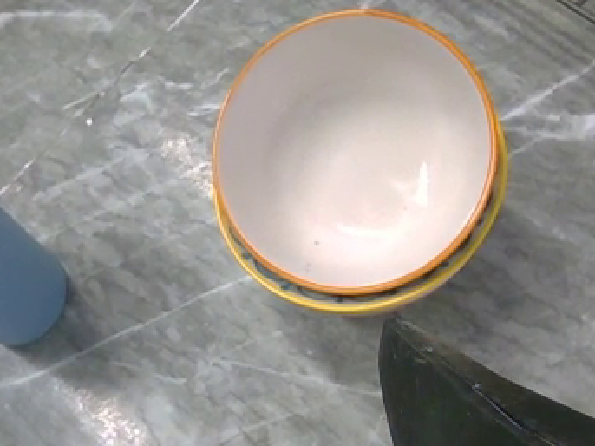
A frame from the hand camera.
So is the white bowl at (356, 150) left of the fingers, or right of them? I'd say right.
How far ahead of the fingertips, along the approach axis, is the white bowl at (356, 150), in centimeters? The white bowl at (356, 150): 14 cm.
